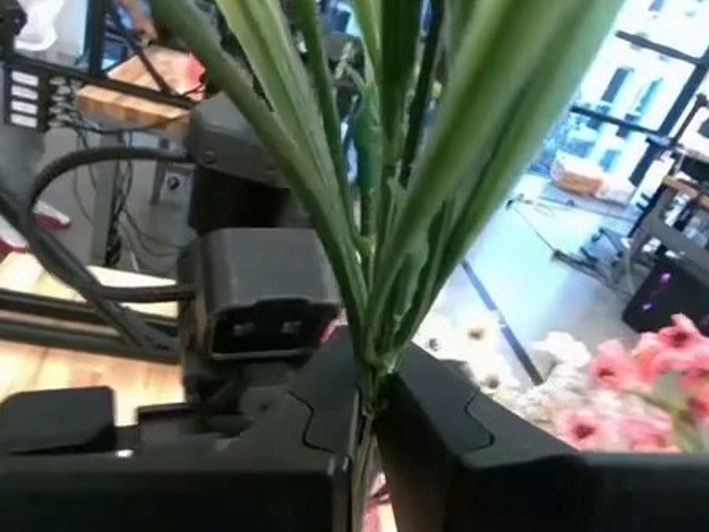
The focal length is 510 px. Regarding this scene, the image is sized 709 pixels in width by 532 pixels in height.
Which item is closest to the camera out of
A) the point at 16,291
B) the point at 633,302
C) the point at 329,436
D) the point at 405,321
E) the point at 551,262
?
the point at 329,436

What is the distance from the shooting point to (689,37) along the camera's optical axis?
442.3cm

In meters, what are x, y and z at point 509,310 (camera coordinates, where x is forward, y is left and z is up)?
(2.966, -0.875, -0.251)

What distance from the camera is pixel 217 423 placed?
19.3cm

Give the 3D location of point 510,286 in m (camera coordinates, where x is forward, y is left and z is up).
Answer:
(3.256, -0.971, -0.128)

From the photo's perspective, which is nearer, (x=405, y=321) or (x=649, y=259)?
(x=405, y=321)

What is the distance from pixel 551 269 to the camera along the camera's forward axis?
369.9 centimetres

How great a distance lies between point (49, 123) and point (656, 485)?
1.838 m

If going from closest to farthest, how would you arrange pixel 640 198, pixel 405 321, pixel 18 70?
pixel 405 321
pixel 18 70
pixel 640 198

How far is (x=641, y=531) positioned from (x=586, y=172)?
530.7cm

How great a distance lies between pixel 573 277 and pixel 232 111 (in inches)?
150.83

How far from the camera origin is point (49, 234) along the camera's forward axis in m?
0.534

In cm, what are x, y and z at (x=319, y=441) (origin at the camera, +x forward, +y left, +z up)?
(6.1, 0.4, -2.1)

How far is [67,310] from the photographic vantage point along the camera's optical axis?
0.627m

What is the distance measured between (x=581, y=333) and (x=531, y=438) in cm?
318.8

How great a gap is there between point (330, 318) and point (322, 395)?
0.403 feet

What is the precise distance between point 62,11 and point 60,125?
1.331 feet

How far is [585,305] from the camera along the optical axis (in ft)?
10.876

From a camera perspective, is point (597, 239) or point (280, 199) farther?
point (597, 239)

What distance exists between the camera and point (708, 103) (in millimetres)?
3664

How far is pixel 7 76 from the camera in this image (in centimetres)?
143.5

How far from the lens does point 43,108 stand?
4.899 feet

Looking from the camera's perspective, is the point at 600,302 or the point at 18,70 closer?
the point at 18,70
